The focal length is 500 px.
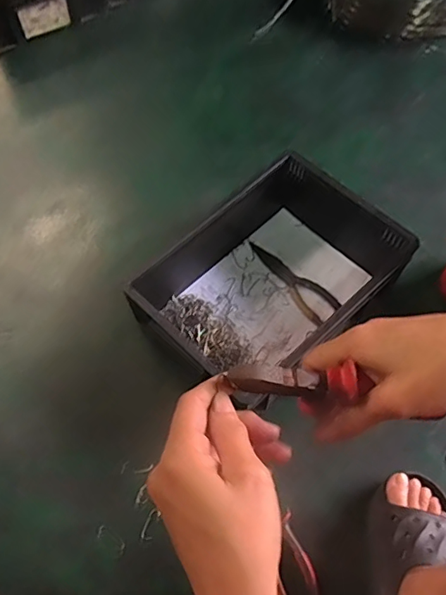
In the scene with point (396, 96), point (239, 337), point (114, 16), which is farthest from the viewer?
point (114, 16)

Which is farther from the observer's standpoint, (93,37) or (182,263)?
(93,37)

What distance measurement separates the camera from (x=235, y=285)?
792 mm

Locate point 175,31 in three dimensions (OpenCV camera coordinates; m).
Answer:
(-0.109, -0.580, 1.208)

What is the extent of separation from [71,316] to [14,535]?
1.090 feet

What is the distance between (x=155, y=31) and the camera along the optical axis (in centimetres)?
119.5

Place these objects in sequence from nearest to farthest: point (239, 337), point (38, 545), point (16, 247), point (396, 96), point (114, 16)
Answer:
point (38, 545) < point (239, 337) < point (16, 247) < point (396, 96) < point (114, 16)

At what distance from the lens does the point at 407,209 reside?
2.838 feet

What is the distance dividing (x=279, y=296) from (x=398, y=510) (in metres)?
0.351

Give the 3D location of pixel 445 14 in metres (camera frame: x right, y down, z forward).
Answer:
(0.429, -0.535, 1.069)

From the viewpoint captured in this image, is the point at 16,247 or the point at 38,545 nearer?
the point at 38,545

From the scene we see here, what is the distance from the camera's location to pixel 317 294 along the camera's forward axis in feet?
2.554

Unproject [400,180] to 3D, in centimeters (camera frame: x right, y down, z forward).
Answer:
(29.9, -19.0, 89.0)

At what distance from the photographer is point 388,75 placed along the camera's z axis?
1002 millimetres

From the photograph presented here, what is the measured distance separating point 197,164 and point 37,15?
475mm

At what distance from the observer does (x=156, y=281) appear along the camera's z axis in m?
0.773

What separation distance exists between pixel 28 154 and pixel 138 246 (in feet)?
1.011

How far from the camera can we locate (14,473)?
0.669 m

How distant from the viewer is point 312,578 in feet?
1.819

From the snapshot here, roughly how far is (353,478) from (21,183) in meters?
0.753

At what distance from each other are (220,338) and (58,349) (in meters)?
0.257

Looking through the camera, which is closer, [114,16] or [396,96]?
[396,96]

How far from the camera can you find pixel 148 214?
0.897 metres
